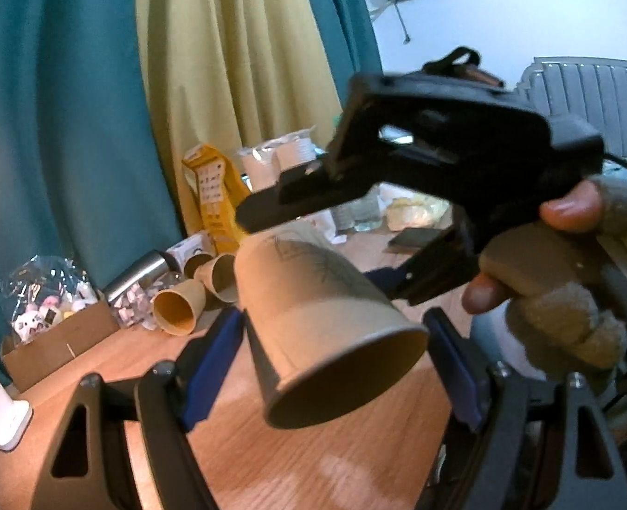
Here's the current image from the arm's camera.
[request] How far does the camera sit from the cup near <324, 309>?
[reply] 0.093 m
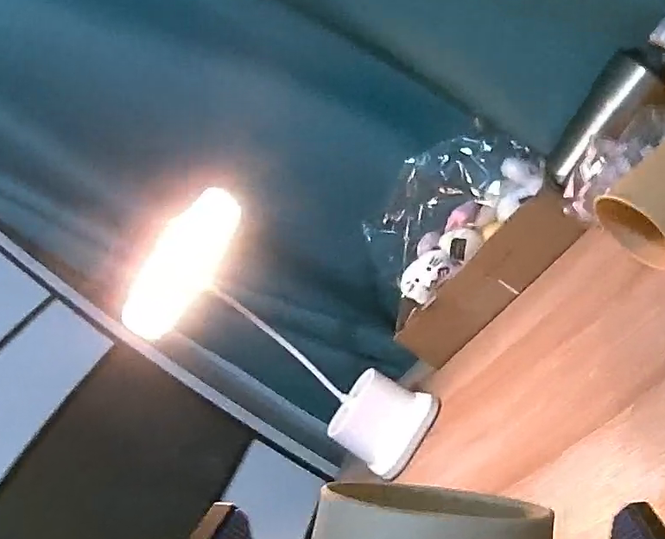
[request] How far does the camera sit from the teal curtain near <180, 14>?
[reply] 0.607 m
